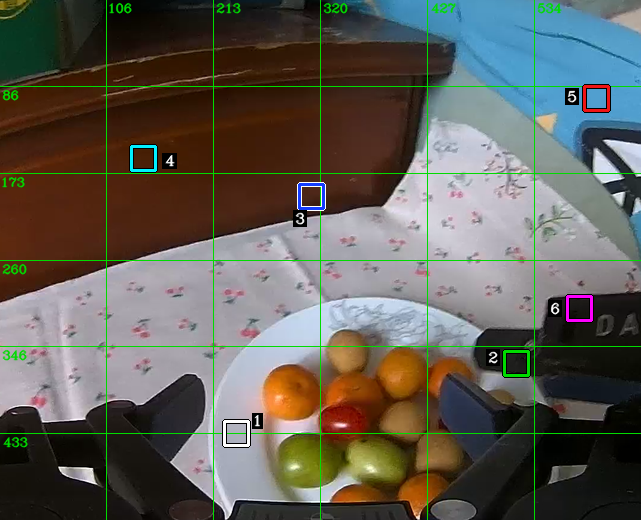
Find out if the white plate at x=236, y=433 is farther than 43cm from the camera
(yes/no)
No.
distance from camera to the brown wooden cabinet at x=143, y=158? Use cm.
Approx. 29.4cm.
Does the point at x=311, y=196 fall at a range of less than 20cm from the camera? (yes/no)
No.
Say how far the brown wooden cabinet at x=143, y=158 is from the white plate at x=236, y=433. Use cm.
Approx. 19.6cm.
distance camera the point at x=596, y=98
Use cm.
Approx. 24.2cm.
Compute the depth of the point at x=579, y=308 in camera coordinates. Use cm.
Approx. 11.3cm.
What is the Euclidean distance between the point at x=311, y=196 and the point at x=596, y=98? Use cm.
Approx. 24.7cm.
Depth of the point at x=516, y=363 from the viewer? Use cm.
Approx. 13.5cm.
